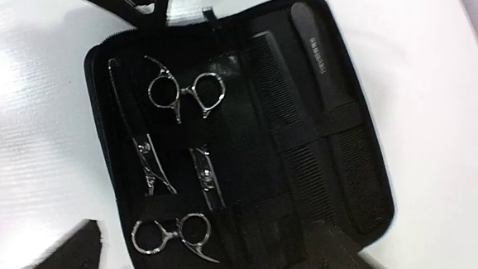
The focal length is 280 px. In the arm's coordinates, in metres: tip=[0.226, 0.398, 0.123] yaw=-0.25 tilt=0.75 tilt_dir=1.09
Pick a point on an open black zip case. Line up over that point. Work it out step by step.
Open black zip case: pixel (109, 145)
Going straight down, the gripper lands at: (178, 207)
Error right in the picture ≈ -0.049 m
Error up in the picture ≈ 0.042 m
Picture right, in the arm's axes = (cos(yaw), sin(yaw)) = (cos(-0.25), sin(-0.25)) = (0.969, -0.247)
Picture up, in the arm's axes = (-sin(yaw), cos(yaw)) = (0.247, 0.969)
Move = error right × picture right + error up × picture up = -0.049 × (0.969, -0.247) + 0.042 × (0.247, 0.969) = (-0.037, 0.053) m
Goal = tip + move = (0.226, 0.398) + (-0.037, 0.053) = (0.189, 0.451) m
Distance to move = √((-0.037)² + 0.053²) = 0.065 m
Lined up before the move (within 0.02 m)? 0.065 ≥ 0.02, so no
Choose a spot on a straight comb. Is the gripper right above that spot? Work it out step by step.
Straight comb: pixel (321, 65)
Going straight down, the gripper lands at: (178, 207)
Error right in the picture ≈ 0.110 m
Error up in the picture ≈ 0.107 m
Picture right, in the arm's axes = (cos(yaw), sin(yaw)) = (cos(-0.25), sin(-0.25)) = (0.969, -0.247)
Picture up, in the arm's axes = (-sin(yaw), cos(yaw)) = (0.247, 0.969)
Move = error right × picture right + error up × picture up = 0.110 × (0.969, -0.247) + 0.107 × (0.247, 0.969) = (0.133, 0.077) m
Goal = tip + move = (0.226, 0.398) + (0.133, 0.077) = (0.359, 0.475) m
Distance to move = √(0.133² + 0.077²) = 0.154 m
Lined up (within 0.02 m)? 0.154 ≥ 0.02, so no
